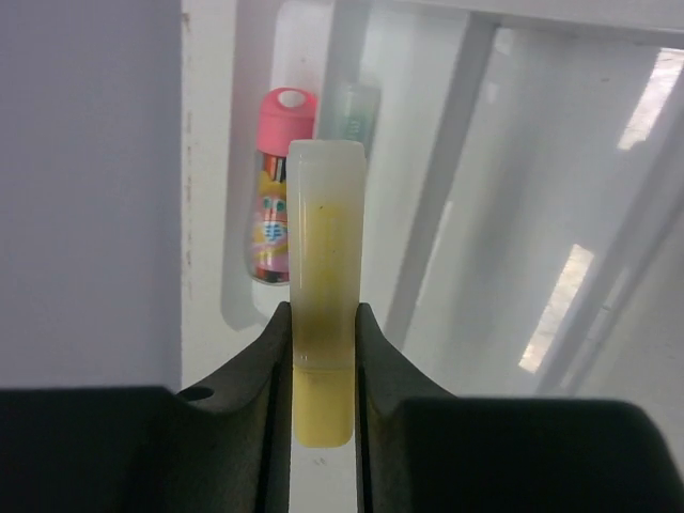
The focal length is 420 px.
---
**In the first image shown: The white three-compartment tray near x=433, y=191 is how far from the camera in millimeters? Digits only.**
236

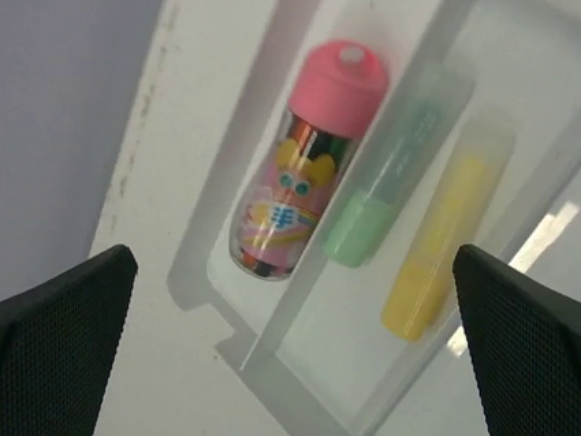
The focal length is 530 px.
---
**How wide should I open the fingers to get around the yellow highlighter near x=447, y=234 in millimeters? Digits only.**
25

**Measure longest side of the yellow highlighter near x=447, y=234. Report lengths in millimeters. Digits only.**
117

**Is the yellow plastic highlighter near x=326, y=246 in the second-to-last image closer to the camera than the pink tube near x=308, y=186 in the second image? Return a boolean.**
True

